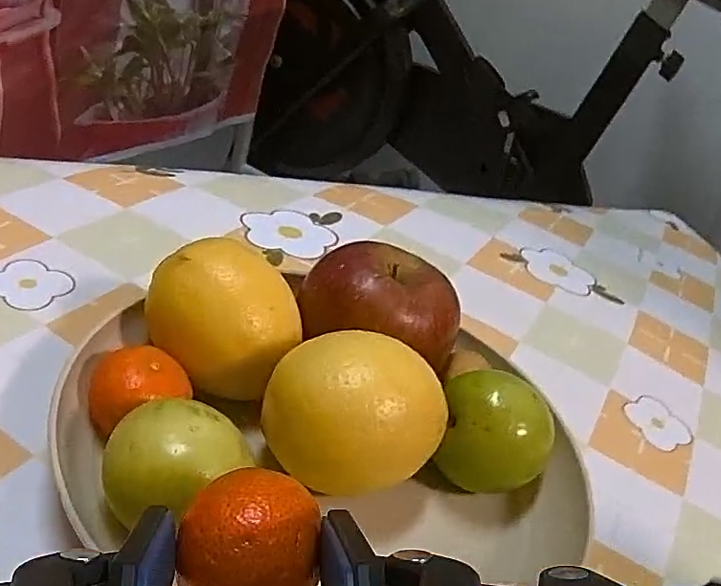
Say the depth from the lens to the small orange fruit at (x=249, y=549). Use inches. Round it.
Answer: Maybe 5 inches.
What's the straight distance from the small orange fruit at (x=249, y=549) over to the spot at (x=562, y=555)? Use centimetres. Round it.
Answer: I'd say 14 centimetres.
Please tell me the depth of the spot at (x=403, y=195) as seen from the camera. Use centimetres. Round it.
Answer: That's 51 centimetres.
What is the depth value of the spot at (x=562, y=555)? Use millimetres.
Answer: The spot at (x=562, y=555) sits about 231 millimetres away.
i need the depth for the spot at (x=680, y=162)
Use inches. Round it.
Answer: The spot at (x=680, y=162) sits about 54 inches away.
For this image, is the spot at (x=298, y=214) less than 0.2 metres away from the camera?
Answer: no
